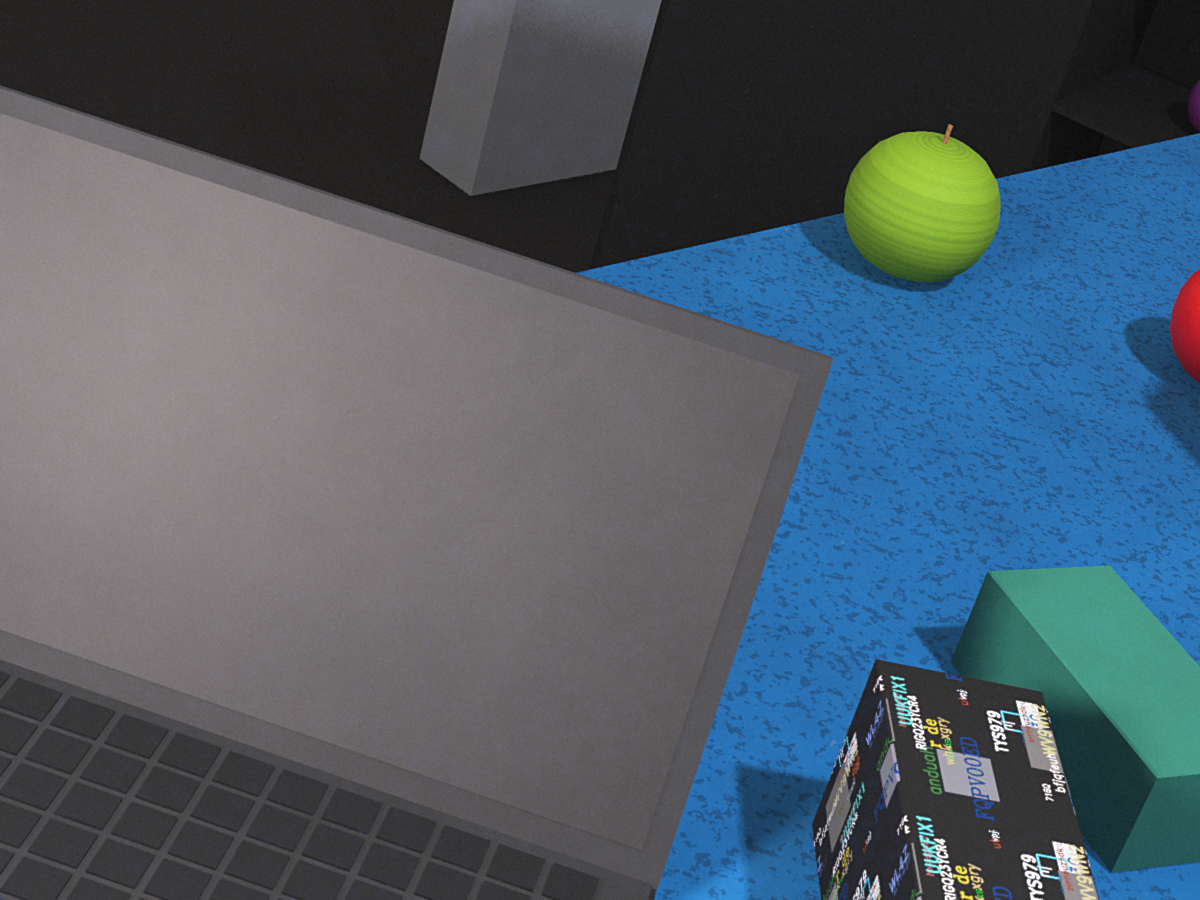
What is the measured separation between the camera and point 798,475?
3.293 ft

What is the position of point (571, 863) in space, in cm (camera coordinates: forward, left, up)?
(73.3, 0.9, -13.7)

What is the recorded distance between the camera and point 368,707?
0.741 m

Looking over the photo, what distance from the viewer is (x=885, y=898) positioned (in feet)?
2.268

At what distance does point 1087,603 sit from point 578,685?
247mm

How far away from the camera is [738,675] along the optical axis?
0.864 metres

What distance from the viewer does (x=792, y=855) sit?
0.782 metres

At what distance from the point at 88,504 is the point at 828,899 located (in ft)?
0.934

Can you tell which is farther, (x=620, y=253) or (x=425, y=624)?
(x=620, y=253)

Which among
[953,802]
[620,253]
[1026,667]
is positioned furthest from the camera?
[620,253]

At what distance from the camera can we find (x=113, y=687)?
2.452 ft

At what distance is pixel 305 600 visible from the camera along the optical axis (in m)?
0.742

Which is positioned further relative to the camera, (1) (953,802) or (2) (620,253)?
(2) (620,253)

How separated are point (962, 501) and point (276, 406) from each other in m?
0.392

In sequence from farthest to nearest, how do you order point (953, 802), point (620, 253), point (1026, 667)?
point (620, 253) → point (1026, 667) → point (953, 802)

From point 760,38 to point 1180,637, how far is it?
98.2cm

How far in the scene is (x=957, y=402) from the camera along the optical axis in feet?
3.611

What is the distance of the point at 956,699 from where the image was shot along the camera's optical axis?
749 millimetres

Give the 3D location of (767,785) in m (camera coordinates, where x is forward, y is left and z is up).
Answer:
(0.812, -0.061, -0.123)

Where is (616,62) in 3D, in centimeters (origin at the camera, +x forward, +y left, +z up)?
(323.4, -2.4, 56.6)

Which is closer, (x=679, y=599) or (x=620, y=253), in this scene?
(x=679, y=599)

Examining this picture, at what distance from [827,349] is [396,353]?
41.8 centimetres

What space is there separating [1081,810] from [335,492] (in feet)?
1.012
